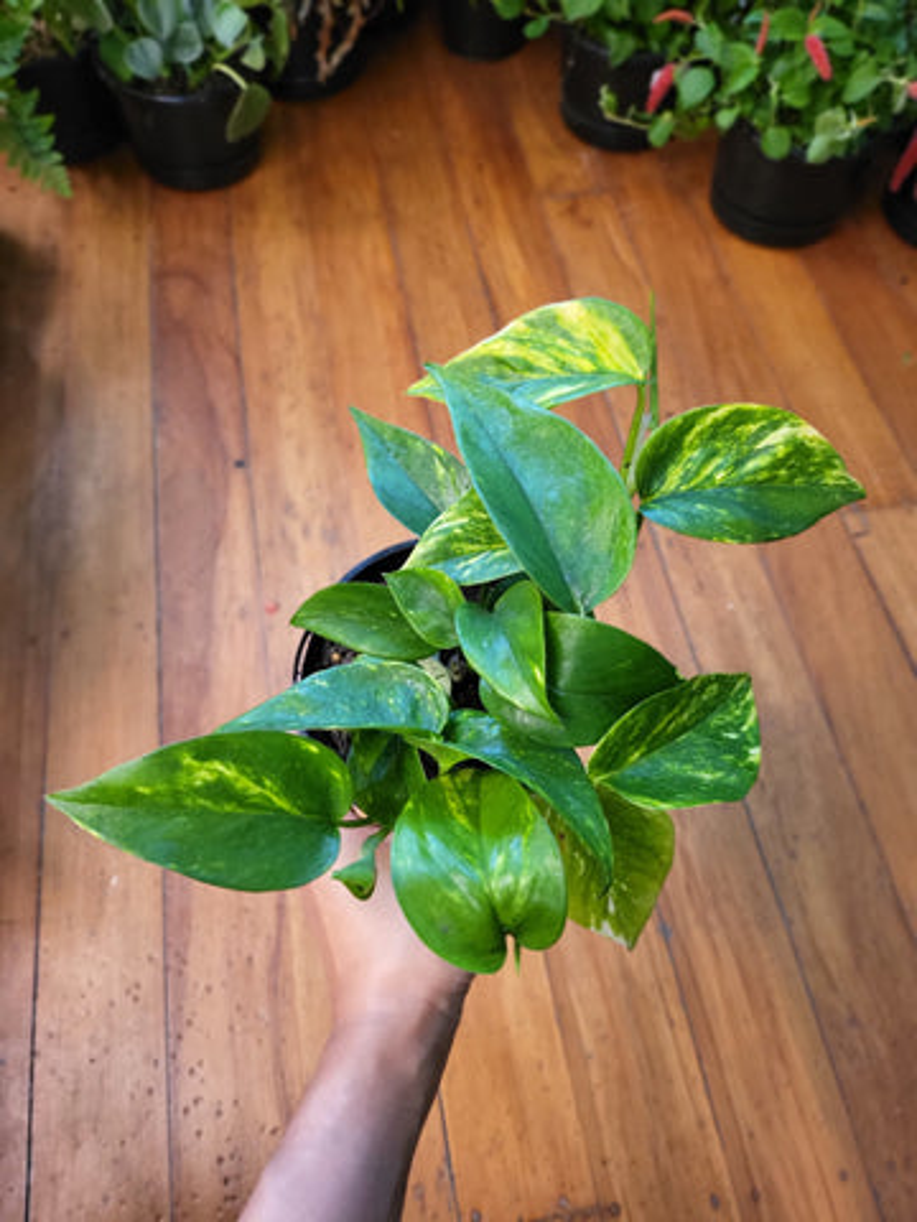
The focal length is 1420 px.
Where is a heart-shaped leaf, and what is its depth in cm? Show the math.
Position in the image: (222, 808)
Opposite edges: (52, 800), (345, 810)
Span in the image = sqrt((345 - 52)^2 + (810 - 800)^2) = 293 px
Real span: about 11.0 cm
Distance from the camera = focal length * real span / span in the image = 1420 * 11.0 / 293 = 53.3 cm
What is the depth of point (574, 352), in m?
0.604
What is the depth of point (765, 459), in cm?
58.2
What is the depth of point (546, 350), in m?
0.606
